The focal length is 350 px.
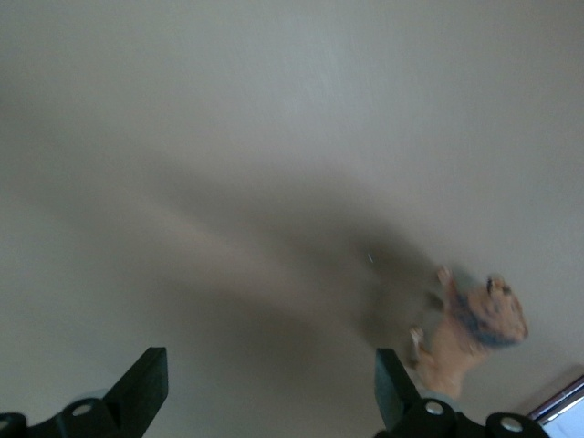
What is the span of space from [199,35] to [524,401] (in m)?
0.359

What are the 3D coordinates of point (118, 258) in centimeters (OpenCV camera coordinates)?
(-13.8, 2.8, 27.5)

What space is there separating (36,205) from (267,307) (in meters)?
0.196

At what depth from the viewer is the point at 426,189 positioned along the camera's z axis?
24.3 centimetres

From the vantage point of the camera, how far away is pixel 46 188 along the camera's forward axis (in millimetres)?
268

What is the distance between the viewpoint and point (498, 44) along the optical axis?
0.721 ft

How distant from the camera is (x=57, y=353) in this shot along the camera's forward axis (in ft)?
0.984

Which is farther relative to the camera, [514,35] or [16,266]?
[16,266]

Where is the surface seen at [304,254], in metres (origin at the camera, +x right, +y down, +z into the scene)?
(0.007, 0.023, 0.261)

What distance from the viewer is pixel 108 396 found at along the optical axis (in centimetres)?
11.5

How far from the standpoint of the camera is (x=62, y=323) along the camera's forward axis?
0.293 meters

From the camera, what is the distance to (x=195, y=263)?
0.887ft

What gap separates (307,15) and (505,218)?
190 millimetres

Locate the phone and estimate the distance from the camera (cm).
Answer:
(564,404), 26.6 cm

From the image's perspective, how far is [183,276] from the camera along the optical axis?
274mm

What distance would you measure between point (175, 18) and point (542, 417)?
15.54 inches

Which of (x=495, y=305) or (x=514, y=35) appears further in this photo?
(x=514, y=35)

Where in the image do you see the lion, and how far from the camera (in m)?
(474,329), 0.203 m

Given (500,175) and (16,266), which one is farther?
(16,266)
